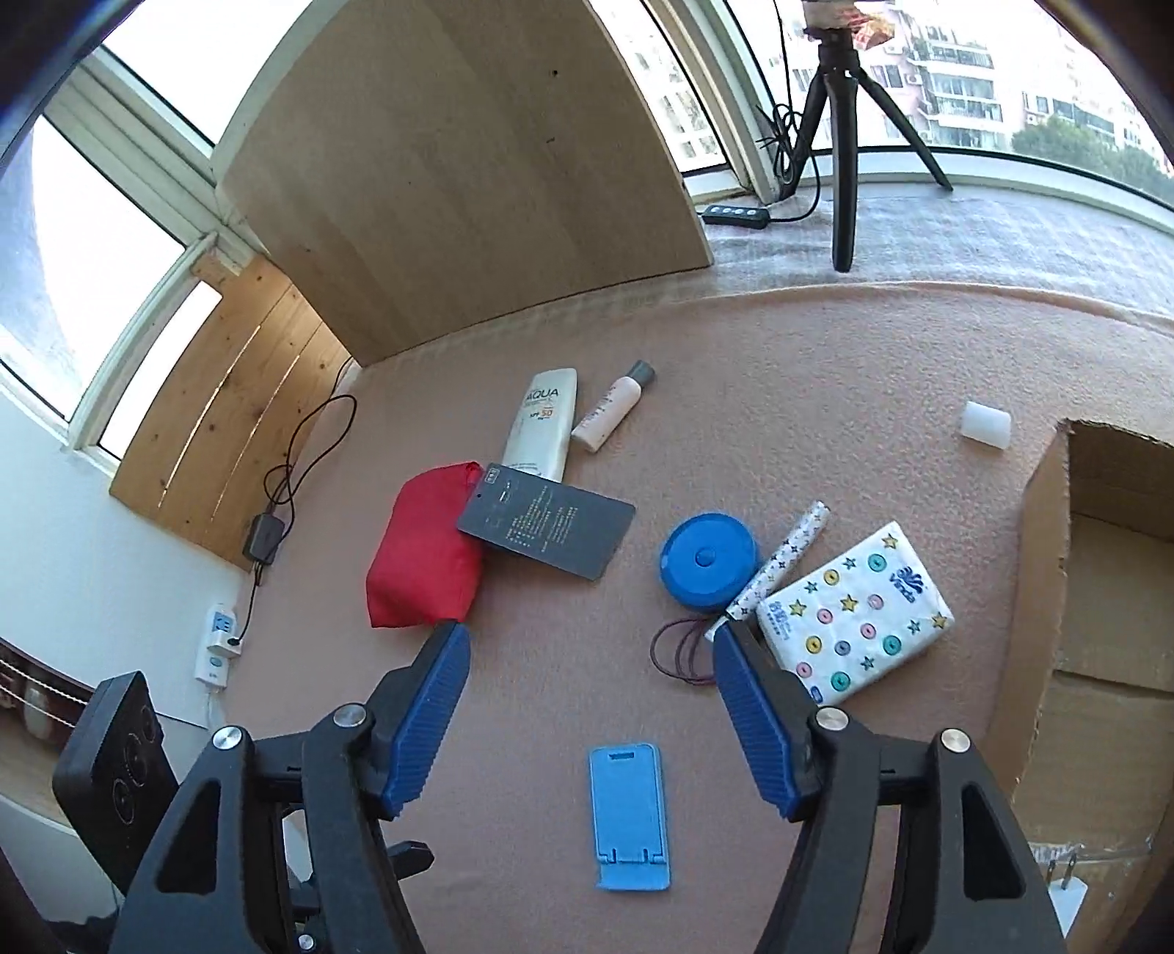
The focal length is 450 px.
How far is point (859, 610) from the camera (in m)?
0.161
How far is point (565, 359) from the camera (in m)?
0.382
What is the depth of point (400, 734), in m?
0.070
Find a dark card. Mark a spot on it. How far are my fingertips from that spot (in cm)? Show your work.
Where the fingertips would meet: pixel (594, 633), depth ≈ 12.9 cm
Dark card: pixel (569, 528), depth ≈ 26.9 cm
Forward = object depth - fingertip depth = 26.9 - 12.9 = 14.0 cm
Right of the fingertips ≈ -1.4 cm
Down from the fingertips ≈ -2.5 cm
Total distance = √(forward² + right² + down²) = √(14.0² + (-1.4)² + (-2.5)²) = 14.3 cm
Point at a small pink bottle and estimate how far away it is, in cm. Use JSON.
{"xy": [625, 392], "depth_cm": 29.8}
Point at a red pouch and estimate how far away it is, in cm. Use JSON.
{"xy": [425, 568], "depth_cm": 27.7}
